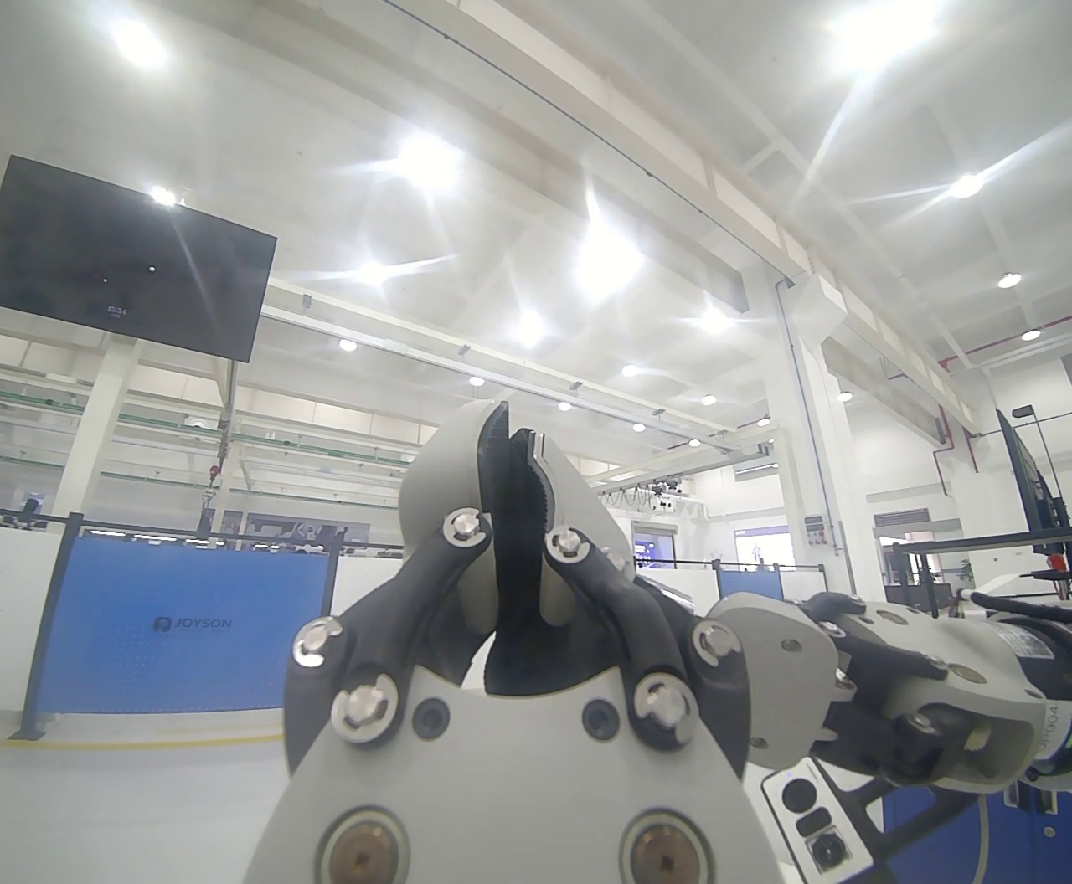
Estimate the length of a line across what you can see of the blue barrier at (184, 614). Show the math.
True size ≈ 94.6 cm
Endpoints: (177, 712), (190, 547)
Apparent size = √((190 - 177)² + (712 - 547)²) = 166 px
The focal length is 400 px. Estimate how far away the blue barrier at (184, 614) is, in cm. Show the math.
Distance from the camera = focal length · true size / apparent size = 400 · 94.6 / 166 = 228.0 cm
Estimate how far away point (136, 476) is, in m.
5.811
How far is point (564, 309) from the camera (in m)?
5.660
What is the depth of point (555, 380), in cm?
586.2
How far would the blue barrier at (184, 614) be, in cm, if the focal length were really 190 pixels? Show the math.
Distance from the camera = focal length · true size / apparent size = 190 · 94.6 / 166 = 108.3 cm
